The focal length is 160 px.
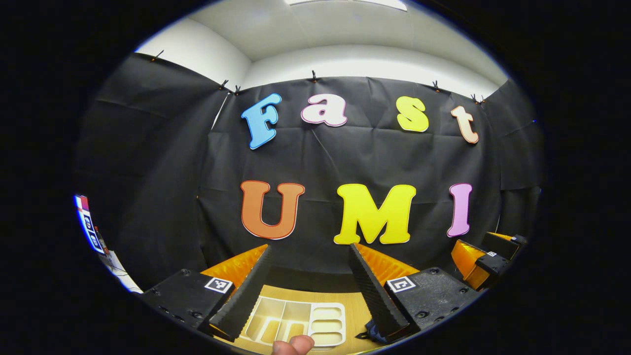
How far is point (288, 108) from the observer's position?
676mm

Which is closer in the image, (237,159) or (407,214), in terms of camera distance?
(407,214)

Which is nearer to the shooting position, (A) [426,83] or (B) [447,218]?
(B) [447,218]

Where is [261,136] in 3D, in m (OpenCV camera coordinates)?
(-0.243, -0.226, 0.660)

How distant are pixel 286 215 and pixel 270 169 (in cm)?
22.1

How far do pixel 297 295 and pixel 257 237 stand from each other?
15.50 inches

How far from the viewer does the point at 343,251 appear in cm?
56.9

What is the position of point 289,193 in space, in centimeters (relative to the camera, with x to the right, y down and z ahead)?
(-9.8, 5.9, 60.7)

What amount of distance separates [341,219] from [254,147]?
50.6 centimetres

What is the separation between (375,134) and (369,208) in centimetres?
34.3

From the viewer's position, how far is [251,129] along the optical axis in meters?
0.674

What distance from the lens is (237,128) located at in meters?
0.696

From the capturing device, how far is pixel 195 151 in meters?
0.607

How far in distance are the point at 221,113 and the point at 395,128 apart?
919mm

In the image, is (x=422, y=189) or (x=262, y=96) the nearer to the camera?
(x=422, y=189)

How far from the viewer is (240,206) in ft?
2.034

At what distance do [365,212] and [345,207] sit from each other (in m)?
0.079

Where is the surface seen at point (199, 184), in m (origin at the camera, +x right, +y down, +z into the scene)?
(-0.565, 0.024, 0.629)

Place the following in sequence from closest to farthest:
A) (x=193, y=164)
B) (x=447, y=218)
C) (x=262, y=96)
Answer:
1. (x=447, y=218)
2. (x=193, y=164)
3. (x=262, y=96)

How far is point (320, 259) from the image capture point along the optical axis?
22.53 inches

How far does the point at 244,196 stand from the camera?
621 mm

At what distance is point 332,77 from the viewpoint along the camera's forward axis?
2.263 feet

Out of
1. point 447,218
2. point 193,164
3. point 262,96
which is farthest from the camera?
point 262,96
